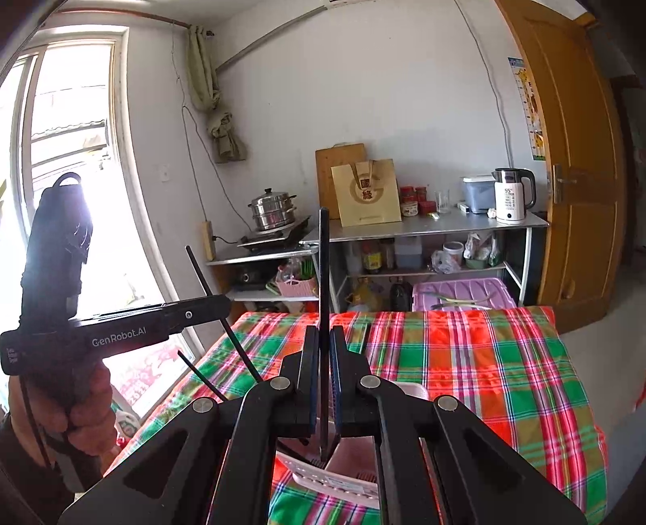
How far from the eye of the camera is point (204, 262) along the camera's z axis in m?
1.381

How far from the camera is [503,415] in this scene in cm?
23.2

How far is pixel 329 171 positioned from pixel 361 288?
2.445 feet

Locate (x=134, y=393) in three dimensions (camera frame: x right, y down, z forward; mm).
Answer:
(-1334, 877, 1237)

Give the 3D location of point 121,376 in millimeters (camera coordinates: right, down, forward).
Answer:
(-1638, 859, 1403)

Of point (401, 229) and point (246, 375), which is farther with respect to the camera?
point (401, 229)

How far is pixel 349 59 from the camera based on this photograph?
3.557 ft

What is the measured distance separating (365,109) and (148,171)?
4.128 ft

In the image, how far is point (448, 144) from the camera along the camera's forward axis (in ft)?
3.740

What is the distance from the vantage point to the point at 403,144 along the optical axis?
1233 mm

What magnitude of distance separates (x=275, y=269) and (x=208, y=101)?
119.2cm

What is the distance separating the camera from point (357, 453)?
20.9 cm

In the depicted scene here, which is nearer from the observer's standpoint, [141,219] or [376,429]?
[376,429]

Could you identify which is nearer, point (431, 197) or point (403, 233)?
point (403, 233)

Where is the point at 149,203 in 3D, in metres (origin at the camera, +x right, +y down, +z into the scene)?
(-0.896, -0.355, 1.038)

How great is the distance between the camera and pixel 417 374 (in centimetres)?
36.3

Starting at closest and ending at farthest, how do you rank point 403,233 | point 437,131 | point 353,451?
point 353,451, point 403,233, point 437,131

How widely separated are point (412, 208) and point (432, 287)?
0.445 m

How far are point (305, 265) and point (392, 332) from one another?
33.78 inches

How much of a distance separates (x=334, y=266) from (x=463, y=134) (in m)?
1.076

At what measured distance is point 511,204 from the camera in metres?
0.792

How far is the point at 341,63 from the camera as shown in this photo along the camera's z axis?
1.110 meters

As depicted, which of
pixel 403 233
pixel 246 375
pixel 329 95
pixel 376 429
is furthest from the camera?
pixel 329 95
